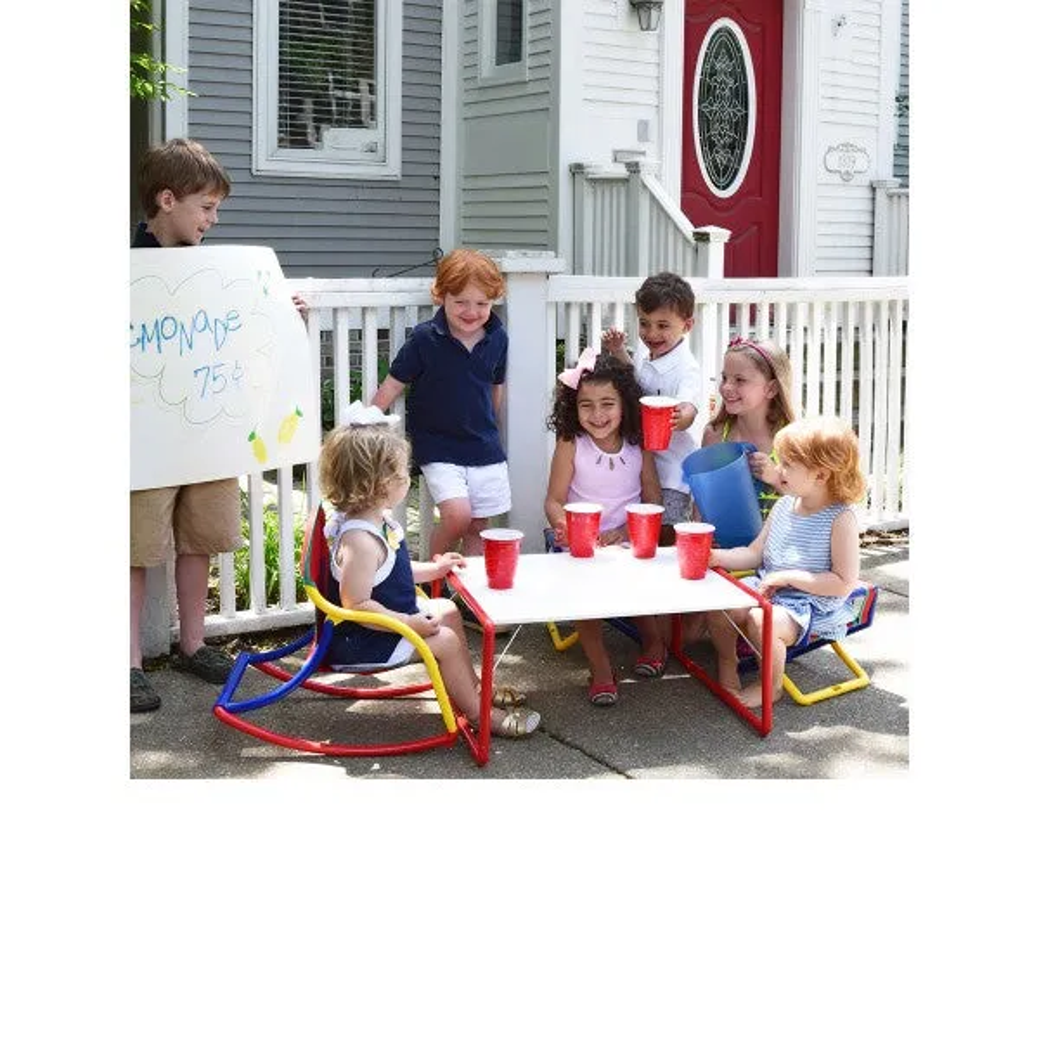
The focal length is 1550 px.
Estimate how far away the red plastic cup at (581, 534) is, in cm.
466.8
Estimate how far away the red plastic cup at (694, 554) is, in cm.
447.7
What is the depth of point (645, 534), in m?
4.672
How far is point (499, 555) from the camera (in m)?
4.344
